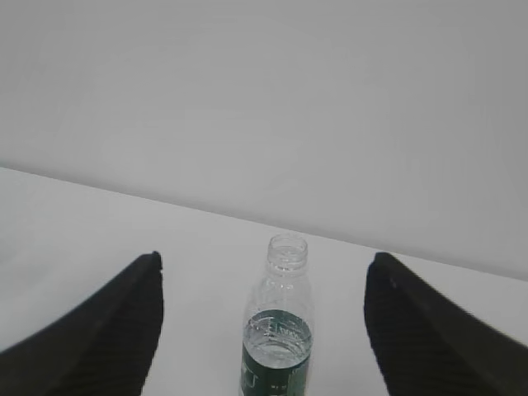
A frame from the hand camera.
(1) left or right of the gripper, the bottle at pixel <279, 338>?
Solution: right
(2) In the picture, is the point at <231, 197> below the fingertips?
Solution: no
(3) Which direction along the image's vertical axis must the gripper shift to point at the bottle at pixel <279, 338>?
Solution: down
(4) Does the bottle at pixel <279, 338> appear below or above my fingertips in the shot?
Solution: below
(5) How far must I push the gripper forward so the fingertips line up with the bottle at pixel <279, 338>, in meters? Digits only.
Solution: 0.135
